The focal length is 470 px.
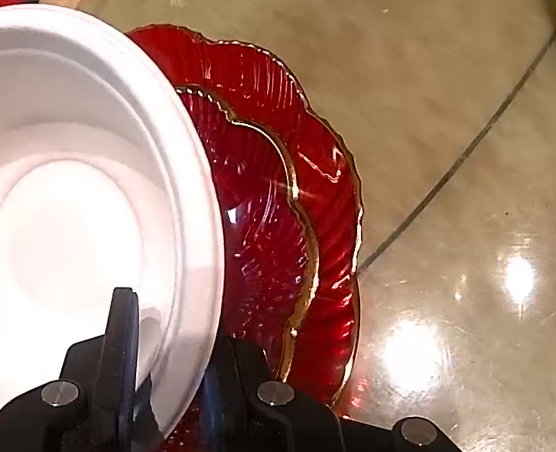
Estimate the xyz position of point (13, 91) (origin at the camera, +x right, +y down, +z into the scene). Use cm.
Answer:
(-7.8, -4.1, 12.1)

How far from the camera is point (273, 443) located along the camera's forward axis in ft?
0.244

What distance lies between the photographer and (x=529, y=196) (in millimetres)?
185

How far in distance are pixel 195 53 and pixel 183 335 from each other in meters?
0.107

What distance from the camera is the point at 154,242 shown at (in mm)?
132

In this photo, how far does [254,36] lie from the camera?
0.259m

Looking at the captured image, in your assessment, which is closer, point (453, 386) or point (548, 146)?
point (453, 386)

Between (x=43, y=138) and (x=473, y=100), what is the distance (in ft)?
0.621

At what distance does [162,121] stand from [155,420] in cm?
6.3

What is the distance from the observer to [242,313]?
5.34 inches

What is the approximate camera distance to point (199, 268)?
0.304ft

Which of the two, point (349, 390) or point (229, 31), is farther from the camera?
point (229, 31)

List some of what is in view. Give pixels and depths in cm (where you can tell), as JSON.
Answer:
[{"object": "bowl", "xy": [27, 183], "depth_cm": 14.4}, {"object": "round glass turntable", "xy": [470, 152]}]

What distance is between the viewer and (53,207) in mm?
143

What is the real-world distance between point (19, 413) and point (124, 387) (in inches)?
0.82

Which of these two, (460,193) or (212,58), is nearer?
(212,58)

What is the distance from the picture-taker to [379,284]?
0.187 metres

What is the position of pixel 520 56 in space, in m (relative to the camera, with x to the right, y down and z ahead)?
(0.132, -0.082, 0.213)
